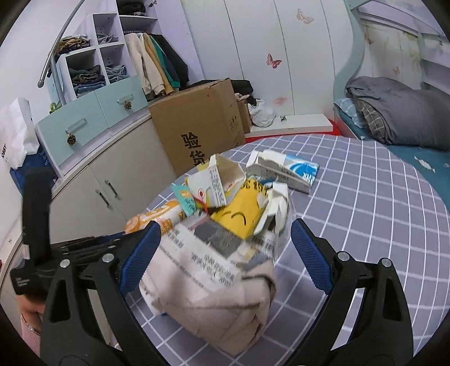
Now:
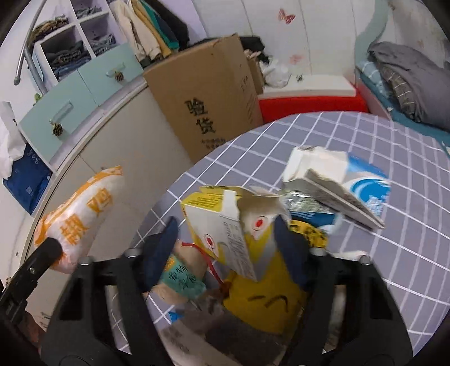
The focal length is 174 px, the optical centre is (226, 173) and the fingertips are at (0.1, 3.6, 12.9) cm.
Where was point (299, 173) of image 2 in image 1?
[254, 162]
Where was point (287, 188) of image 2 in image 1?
[248, 172]
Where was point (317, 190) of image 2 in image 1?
[265, 170]
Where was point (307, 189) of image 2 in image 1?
[261, 172]
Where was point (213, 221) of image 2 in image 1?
[204, 174]
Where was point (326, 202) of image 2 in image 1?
[273, 178]
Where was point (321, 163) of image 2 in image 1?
[268, 155]
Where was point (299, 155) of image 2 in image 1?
[255, 154]
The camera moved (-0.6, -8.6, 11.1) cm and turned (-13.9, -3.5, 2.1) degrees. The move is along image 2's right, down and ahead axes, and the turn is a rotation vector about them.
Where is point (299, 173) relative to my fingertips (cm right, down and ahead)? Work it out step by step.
Match in image 1: (254, 162)
Lens distortion: small
With the camera's turn undone = (254, 162) rotated by (13.9, 3.5, -2.1) degrees = (265, 116)
Parallax in y = 116 − 173 = -57 px
Pixels from centre = 116 − 173 = -57 px
Depth = (focal length × move down − pixels from centre × move ahead) / parallax = (174 × (-8.6) − (-57) × 11.1) / (-57) = (-1496.4 − (-632.7)) / (-57) = -863.7 / (-57) = 15.2 cm
Right of the camera ≈ 6.8 cm
Down from the camera ≈ 0.1 cm
Offset = (right, down, depth) − fingertips = (6.8, 0.1, 15.2) − (0.1, 3.6, 12.9) = (6.7, -3.5, 2.3) cm
Between the fingers? no
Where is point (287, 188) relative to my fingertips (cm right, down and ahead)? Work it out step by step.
Match in image 1: (248, 172)
Lens distortion: small
With the camera's turn undone = (248, 172) rotated by (13.9, 3.5, -2.1) degrees = (259, 128)
Parallax in y = 128 − 188 = -60 px
Pixels from centre = 128 − 173 = -45 px
Depth = (focal length × move down − pixels from centre × move ahead) / parallax = (174 × (-8.6) − (-45) × 11.1) / (-60) = (-1496.4 − (-499.5)) / (-60) = -996.9 / (-60) = 16.6 cm
Right of the camera ≈ 6.2 cm
Down from the camera ≈ 1.5 cm
Offset = (right, down, depth) − fingertips = (6.2, 1.5, 16.6) − (0.1, 3.6, 12.9) = (6.1, -2.1, 3.7) cm
Between the fingers? no
